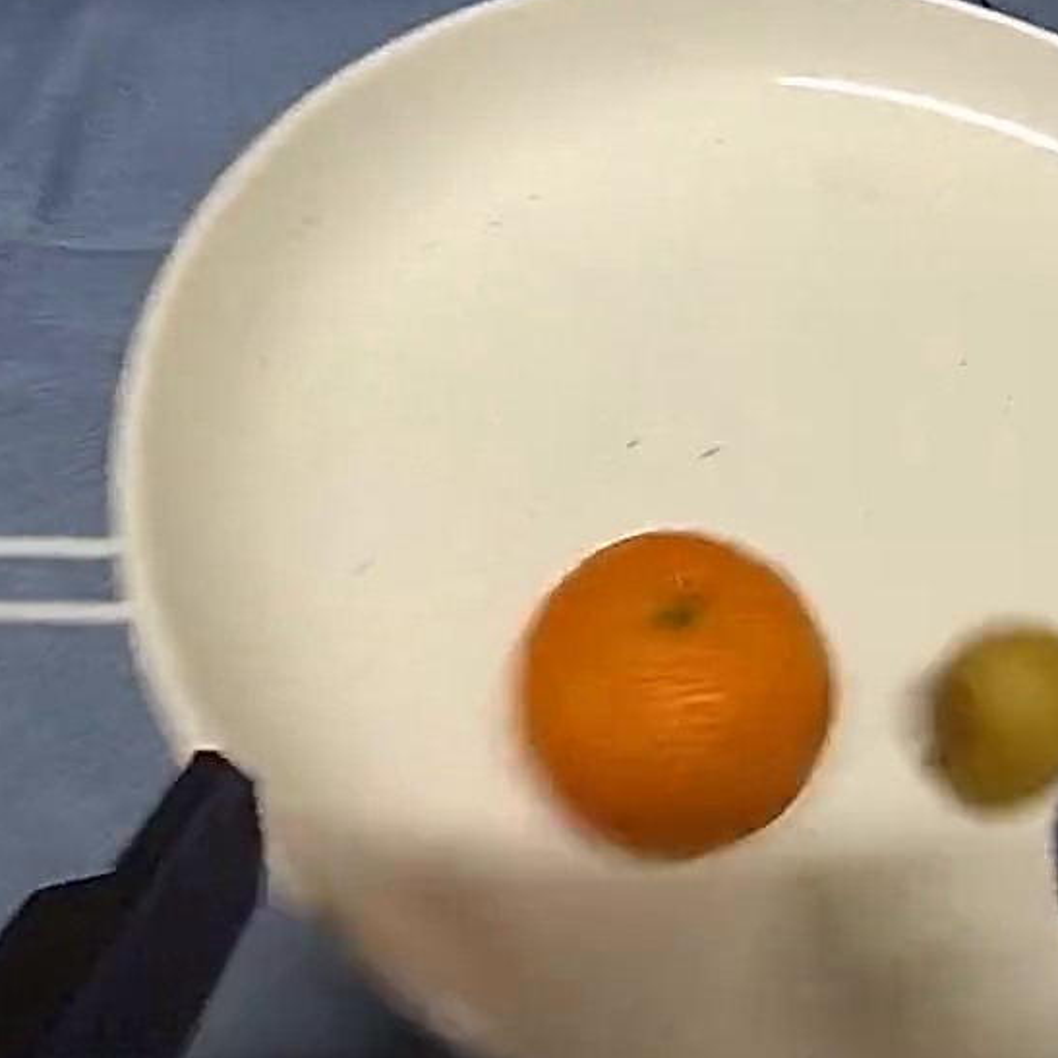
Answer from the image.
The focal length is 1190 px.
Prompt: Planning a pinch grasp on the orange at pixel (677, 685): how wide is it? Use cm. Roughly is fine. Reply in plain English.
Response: The breadth of the orange at pixel (677, 685) is about 4 cm.

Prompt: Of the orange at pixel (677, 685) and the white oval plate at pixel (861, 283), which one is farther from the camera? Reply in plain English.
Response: Between the white oval plate at pixel (861, 283) and the orange at pixel (677, 685), the greater distance from the camera belongs to the white oval plate.

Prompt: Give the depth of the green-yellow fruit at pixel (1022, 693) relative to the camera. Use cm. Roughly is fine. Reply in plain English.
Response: The camera is separated from the green-yellow fruit at pixel (1022, 693) by 17 cm.

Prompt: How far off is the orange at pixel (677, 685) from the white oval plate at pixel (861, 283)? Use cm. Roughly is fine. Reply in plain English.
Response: The orange at pixel (677, 685) lies at a distance from the white oval plate at pixel (861, 283) of about 13 cm.

